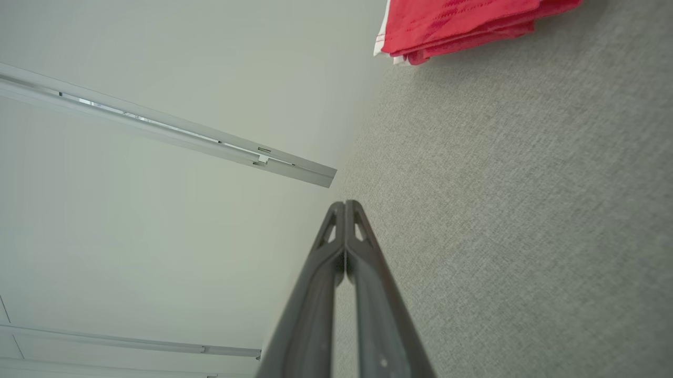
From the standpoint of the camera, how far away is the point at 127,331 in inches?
42.94

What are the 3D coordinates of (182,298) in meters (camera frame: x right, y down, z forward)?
(-0.613, 0.435, 1.034)

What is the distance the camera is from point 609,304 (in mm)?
102

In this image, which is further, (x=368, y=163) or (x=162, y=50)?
(x=162, y=50)

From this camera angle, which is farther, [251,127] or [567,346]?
[251,127]

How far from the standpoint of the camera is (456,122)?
0.665ft

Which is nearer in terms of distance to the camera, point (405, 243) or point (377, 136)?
point (405, 243)

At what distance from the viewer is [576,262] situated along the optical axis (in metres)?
0.115

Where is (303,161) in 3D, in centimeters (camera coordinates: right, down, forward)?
(-9.6, -8.5, 78.7)

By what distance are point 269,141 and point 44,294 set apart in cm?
104.9

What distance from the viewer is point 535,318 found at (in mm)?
124

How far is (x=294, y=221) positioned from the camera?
90.0 cm

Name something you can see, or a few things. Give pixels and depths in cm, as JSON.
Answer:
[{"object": "red garment", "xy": [462, 23], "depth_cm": 15.8}]

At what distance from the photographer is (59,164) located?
0.681 meters

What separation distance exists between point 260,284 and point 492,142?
1057mm

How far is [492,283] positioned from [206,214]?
0.854m

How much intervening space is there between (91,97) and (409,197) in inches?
31.79

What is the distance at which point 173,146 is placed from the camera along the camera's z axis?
707mm
